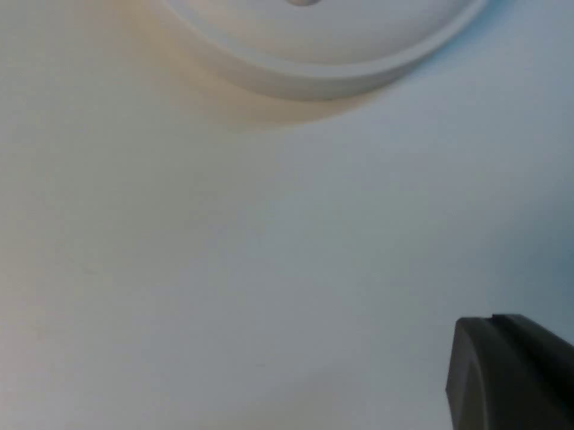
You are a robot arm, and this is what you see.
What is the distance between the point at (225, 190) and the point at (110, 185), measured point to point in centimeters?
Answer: ~3.7 centimetres.
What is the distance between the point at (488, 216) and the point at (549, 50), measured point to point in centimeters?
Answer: ~6.2 centimetres.
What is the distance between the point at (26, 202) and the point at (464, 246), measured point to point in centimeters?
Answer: ~14.7 centimetres.
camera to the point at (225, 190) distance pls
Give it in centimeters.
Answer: ~17.9 centimetres.
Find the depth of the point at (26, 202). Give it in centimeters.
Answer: ~17.1 centimetres.
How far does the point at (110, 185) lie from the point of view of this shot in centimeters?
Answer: ~17.4 centimetres.
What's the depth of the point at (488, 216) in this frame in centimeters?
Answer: ~19.1 centimetres.
